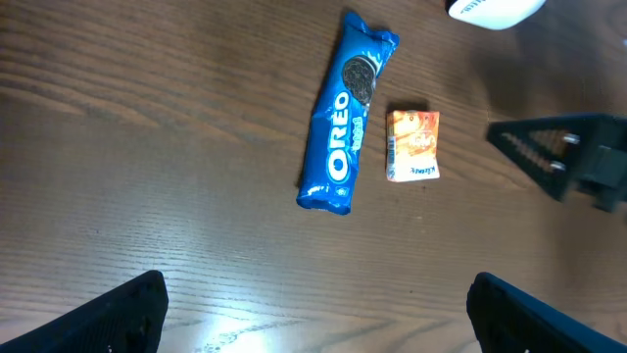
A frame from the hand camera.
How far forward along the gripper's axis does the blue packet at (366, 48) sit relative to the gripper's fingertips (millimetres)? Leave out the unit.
263
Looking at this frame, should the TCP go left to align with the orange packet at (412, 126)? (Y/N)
N
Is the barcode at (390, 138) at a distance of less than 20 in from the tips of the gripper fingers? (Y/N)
Y
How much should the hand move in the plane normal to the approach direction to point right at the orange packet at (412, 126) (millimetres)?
right: 101 and down: 25
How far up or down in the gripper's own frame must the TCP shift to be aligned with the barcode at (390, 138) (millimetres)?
down: 40
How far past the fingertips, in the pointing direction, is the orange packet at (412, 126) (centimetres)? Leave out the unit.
25
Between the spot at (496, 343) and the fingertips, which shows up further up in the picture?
the fingertips
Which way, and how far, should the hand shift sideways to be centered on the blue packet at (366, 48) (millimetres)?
right: 49
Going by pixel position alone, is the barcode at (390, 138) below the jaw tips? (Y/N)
N
